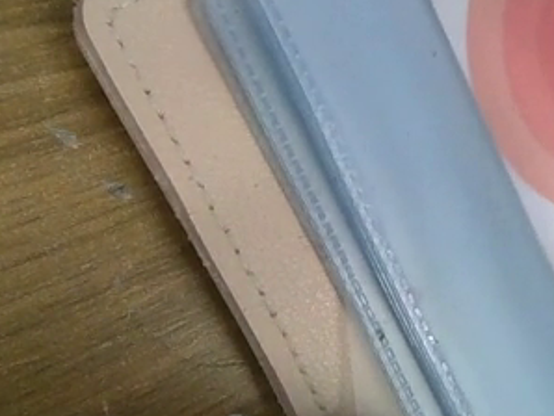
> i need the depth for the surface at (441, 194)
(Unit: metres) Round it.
0.10m
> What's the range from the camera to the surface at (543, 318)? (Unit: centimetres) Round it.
10cm
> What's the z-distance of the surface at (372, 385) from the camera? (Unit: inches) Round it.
4in
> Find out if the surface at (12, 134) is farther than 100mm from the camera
nope
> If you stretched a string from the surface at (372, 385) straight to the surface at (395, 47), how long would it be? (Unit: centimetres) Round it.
5cm
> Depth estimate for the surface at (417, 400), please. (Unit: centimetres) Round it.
10cm
